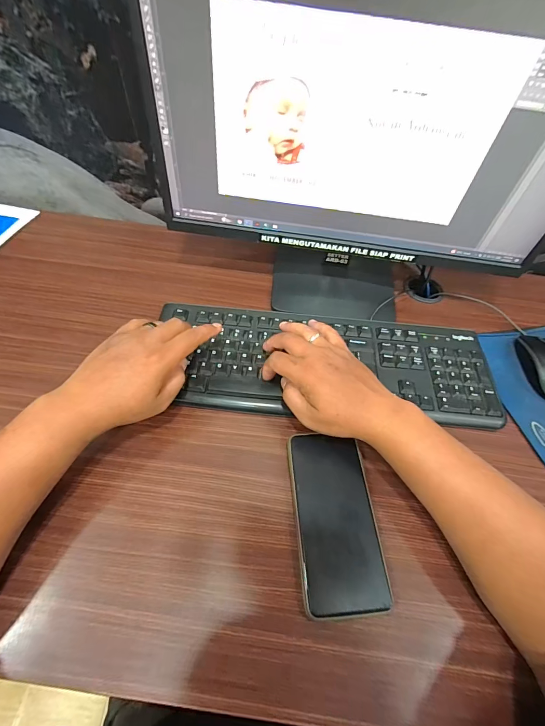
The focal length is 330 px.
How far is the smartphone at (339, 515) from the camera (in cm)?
32.9
